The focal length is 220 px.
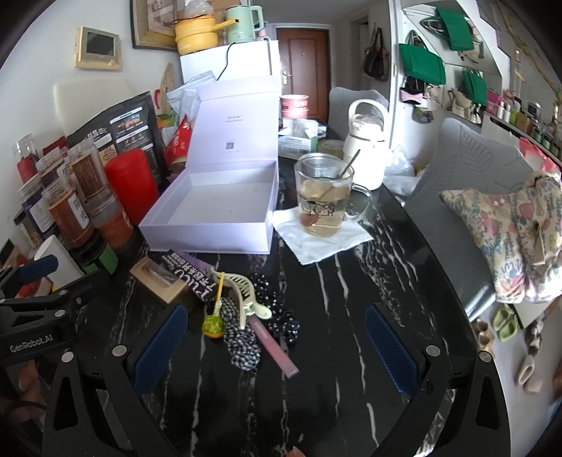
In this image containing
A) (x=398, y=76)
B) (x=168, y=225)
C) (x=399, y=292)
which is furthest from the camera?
(x=398, y=76)

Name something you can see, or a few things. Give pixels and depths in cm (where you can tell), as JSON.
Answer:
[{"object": "dark marble table", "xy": [351, 281], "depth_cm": 28.1}, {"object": "pink tube", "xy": [272, 346], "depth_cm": 21.2}, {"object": "checked scrunchie", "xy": [242, 338], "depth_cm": 20.7}, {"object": "yellow lollipop", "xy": [213, 324], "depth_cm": 22.3}, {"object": "glass mug", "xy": [325, 197]}]

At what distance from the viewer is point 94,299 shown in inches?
10.67

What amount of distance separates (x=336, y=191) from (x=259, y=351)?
22.0 centimetres

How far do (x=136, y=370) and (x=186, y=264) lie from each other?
0.764 feet

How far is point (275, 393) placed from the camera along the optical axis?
18.4 cm

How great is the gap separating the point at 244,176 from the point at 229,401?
43.8 centimetres

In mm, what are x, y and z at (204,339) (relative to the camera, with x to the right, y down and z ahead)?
(-87, 120, 233)

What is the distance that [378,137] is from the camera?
14.13 inches

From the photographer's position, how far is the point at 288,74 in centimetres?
299.9

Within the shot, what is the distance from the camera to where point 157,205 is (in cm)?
36.8

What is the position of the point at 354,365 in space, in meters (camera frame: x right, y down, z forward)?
(0.086, 0.137, 0.198)

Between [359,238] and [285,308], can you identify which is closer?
[285,308]

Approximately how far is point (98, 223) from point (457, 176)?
788mm

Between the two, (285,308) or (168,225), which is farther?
(168,225)

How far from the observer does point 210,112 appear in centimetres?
48.7

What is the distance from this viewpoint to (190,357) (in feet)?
0.703

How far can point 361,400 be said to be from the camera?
167 millimetres
